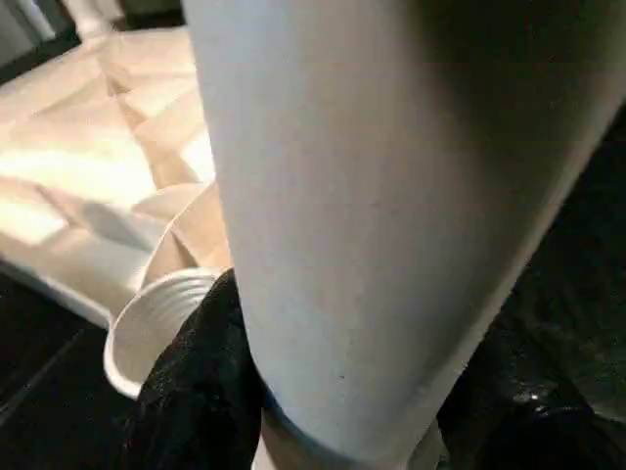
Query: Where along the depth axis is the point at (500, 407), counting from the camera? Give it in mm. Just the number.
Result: 71
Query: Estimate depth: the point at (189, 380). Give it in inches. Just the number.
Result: 2.8
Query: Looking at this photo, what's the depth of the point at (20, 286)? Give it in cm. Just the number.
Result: 29.5
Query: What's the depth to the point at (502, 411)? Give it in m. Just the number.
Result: 0.070
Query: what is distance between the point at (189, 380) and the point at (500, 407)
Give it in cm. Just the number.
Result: 5.8
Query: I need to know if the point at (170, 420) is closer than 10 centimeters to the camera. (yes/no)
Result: yes
